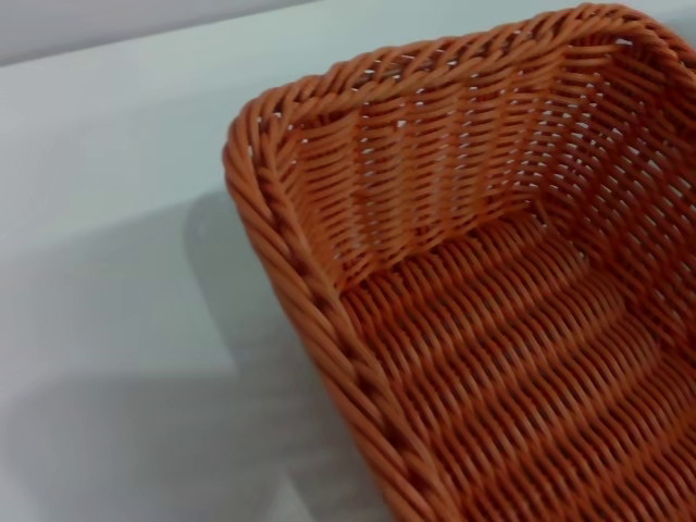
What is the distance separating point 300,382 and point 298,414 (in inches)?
0.60

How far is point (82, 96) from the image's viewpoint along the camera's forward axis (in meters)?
0.376

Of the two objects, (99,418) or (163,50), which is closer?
(99,418)

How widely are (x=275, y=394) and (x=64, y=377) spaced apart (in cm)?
9.0

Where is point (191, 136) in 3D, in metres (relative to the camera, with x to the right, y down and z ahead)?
(-0.083, -0.072, 0.373)

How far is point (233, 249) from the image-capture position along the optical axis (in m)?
0.334

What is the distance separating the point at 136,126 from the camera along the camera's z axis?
370mm

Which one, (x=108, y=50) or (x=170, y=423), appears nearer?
(x=170, y=423)

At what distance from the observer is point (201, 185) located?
356 mm

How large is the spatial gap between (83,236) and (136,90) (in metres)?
0.103

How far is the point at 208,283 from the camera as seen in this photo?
0.323 metres

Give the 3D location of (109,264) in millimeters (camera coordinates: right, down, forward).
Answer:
(-112, 0, 323)

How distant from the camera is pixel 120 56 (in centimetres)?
39.3

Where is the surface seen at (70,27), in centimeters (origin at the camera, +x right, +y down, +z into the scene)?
(-15.2, -13.3, 37.6)

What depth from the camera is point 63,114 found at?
1.204 ft

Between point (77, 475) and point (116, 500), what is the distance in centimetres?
1.9

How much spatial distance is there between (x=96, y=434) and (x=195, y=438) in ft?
0.133

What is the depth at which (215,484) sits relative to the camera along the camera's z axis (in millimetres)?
271

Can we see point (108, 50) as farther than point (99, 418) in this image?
Yes

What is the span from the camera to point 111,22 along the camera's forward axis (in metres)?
0.384

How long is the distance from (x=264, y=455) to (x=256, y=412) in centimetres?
1.9
